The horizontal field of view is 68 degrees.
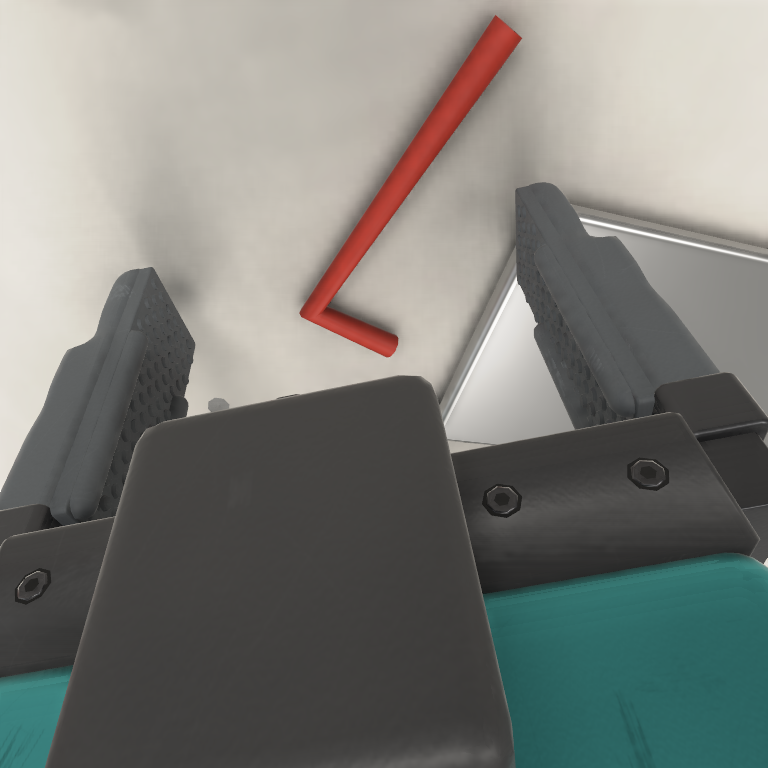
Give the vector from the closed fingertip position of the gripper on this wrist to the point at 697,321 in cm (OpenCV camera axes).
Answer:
(11.5, 1.0, 3.3)

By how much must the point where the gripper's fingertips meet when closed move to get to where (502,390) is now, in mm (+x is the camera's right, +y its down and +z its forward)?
(54, 33, 47)

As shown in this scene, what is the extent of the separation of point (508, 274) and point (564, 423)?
0.08 meters

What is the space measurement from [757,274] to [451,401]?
0.342 feet

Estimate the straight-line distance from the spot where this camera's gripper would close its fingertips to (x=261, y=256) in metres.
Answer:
0.03

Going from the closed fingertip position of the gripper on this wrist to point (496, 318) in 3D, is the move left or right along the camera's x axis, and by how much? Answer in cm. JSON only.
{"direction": "right", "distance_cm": 4.7}

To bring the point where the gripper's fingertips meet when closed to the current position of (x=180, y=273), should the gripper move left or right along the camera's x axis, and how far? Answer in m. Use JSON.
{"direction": "left", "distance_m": 0.048}

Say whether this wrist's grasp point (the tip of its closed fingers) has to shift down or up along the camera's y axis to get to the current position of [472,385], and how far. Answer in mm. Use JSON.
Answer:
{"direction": "down", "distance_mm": 31}

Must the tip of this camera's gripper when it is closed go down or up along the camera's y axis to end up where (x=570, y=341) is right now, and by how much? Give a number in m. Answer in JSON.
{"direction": "down", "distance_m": 0.022}

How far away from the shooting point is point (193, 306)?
0.17m

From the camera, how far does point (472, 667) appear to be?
0.04 metres

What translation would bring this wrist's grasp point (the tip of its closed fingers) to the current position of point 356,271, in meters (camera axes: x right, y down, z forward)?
(0.003, -0.003, 0.016)

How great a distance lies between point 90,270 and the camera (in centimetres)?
16.2

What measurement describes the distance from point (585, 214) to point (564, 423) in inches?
3.48

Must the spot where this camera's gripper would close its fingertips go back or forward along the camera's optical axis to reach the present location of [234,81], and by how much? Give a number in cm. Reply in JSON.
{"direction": "back", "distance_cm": 2.3}

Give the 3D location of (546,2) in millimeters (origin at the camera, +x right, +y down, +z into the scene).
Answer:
(36, -85, 126)

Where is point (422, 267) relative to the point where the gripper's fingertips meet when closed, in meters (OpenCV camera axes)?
(0.023, -0.005, 0.017)

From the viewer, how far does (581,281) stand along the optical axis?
0.367ft

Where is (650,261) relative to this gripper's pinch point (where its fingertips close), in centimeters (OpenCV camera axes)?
(9.1, -0.6, 1.4)

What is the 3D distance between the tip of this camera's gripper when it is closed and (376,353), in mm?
46
